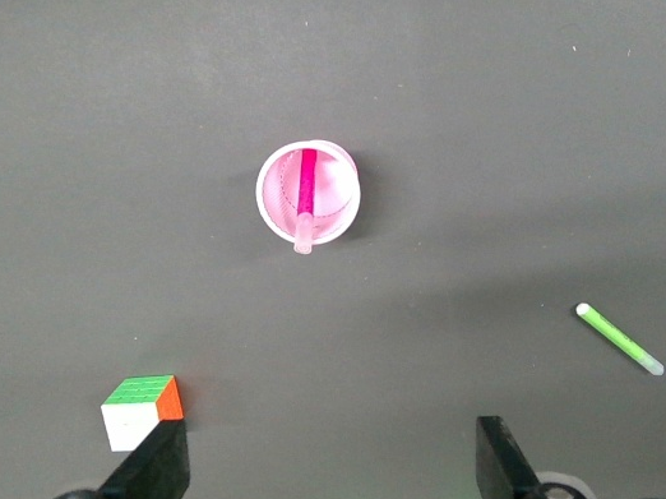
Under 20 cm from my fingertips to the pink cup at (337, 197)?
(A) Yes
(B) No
(B)
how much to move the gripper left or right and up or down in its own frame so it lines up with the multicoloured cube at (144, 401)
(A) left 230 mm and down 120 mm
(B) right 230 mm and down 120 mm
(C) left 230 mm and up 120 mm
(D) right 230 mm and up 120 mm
(A)
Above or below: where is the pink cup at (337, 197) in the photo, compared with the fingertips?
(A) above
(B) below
(A)
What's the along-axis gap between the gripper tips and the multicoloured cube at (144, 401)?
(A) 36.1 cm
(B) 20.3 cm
(A)
